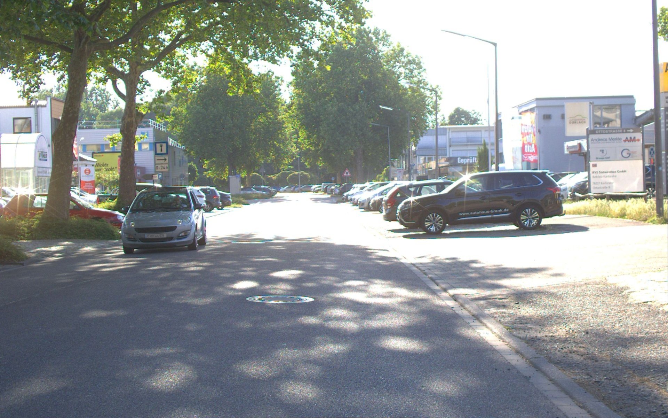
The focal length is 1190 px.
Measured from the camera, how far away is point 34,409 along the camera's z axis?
8.17 m

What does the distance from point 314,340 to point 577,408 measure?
12.9ft

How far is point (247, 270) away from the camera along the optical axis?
65.6 ft

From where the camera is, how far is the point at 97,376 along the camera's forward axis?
9595 mm

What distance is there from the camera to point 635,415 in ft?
26.1

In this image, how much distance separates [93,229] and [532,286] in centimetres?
2190

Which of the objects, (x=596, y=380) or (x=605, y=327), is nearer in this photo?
(x=596, y=380)

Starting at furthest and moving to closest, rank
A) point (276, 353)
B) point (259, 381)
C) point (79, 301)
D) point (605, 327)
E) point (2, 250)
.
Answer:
point (2, 250)
point (79, 301)
point (605, 327)
point (276, 353)
point (259, 381)

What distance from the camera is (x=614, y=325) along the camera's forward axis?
12.1 meters

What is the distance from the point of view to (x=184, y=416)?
8.01 meters

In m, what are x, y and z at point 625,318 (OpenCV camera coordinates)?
(3.12, 1.20, 12.68)

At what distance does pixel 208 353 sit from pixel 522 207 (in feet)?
76.4

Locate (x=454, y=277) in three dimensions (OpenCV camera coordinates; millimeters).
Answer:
(1928, 1133, 18789)

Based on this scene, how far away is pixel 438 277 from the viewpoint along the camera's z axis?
1917cm

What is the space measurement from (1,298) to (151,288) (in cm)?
208

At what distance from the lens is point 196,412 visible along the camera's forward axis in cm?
815

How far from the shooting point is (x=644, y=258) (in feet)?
64.5

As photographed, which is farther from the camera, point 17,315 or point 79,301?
point 79,301

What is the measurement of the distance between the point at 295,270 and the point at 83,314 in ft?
21.6

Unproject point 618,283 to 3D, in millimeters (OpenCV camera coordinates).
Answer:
(3867, 1059, 16090)

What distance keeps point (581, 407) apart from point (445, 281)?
985 cm

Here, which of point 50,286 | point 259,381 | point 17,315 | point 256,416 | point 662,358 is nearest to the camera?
point 256,416

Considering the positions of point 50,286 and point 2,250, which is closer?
point 50,286
